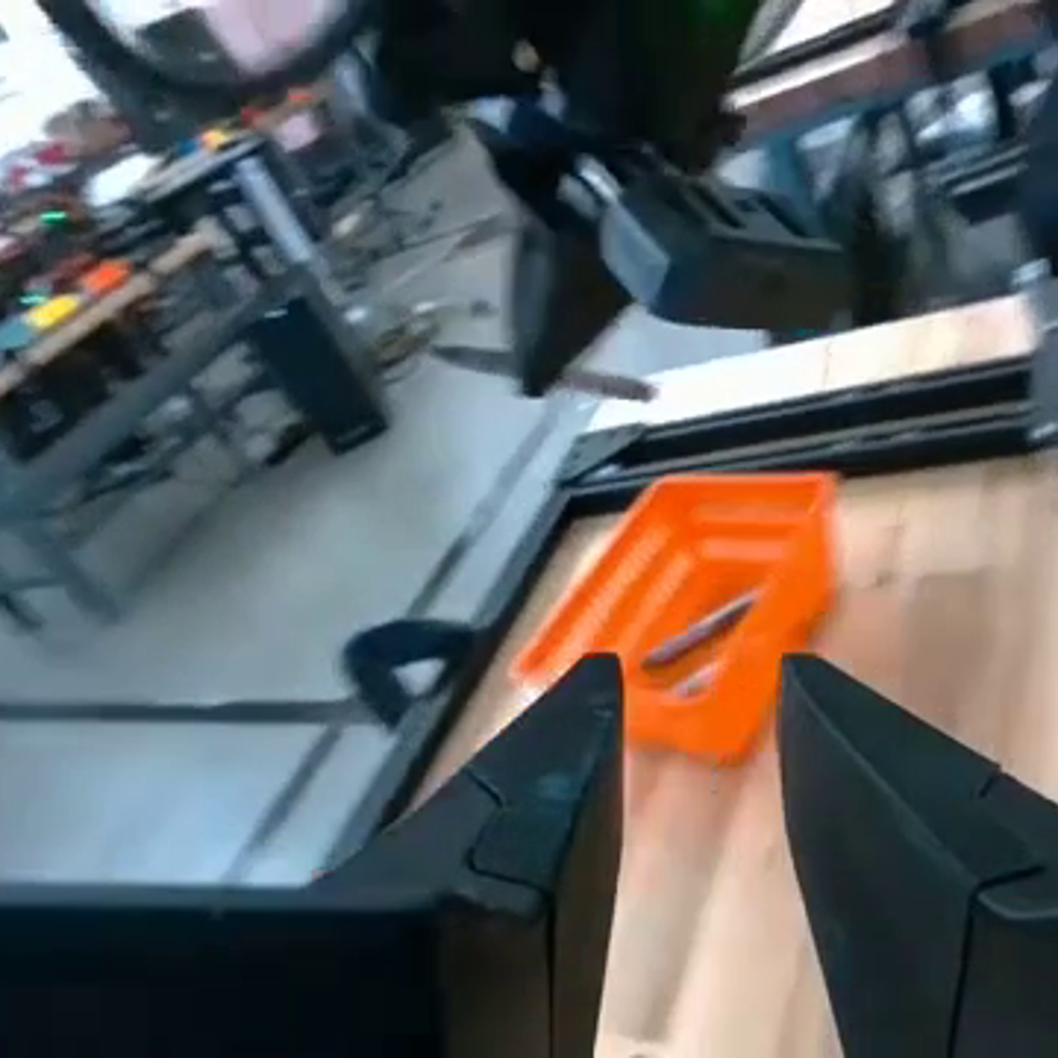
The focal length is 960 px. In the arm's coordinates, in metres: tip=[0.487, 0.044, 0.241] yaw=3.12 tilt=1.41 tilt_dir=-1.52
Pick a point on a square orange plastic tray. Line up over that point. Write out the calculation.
Square orange plastic tray: pixel (724, 533)
Going straight down, the gripper lands: below the picture
Offset right in the picture ≈ -0.037 m
Offset up in the picture ≈ 0.378 m
Picture right, in the arm's axes = (cos(yaw), sin(yaw)) = (cos(3.12), sin(3.12)) = (-1.000, 0.022)
Picture up, in the arm's axes = (-sin(yaw), cos(yaw)) = (-0.022, -1.000)
Move = offset right × picture right + offset up × picture up = -0.037 × (-1.000, 0.022) + 0.378 × (-0.022, -1.000) = (0.029, -0.379) m
Goal = tip + move = (0.487, 0.044) + (0.029, -0.379) = (0.516, -0.335) m
Length of the move = √(0.029² + (-0.379)²) = 0.380 m
Lined up before moving (within 0.02 m)? 0.380 ≥ 0.02, so no
